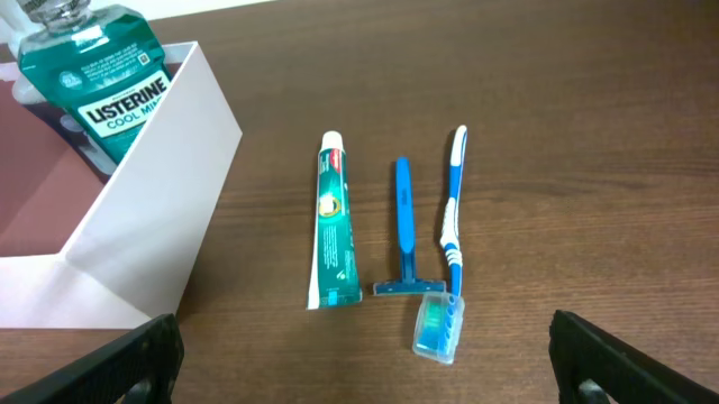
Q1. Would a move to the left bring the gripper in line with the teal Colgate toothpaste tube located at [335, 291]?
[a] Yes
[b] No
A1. a

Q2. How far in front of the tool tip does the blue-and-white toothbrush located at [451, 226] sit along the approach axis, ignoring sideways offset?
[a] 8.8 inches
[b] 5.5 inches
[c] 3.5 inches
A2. b

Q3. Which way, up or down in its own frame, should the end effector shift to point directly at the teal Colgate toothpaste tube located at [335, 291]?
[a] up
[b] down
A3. b

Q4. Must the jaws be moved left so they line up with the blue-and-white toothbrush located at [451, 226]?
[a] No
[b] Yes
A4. a

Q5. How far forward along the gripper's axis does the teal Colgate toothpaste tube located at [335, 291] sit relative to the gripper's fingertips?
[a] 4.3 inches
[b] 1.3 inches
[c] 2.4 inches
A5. a

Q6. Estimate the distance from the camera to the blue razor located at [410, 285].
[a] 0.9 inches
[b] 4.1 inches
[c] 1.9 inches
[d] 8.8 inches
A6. d

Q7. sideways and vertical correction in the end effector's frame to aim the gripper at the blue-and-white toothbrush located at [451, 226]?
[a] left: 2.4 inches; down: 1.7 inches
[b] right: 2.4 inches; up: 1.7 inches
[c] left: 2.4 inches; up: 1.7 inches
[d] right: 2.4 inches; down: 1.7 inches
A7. d

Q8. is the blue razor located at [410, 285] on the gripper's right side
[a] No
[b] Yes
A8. b

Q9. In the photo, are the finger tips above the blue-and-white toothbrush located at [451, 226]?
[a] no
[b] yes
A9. a

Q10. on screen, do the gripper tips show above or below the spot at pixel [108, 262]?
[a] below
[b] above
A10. a

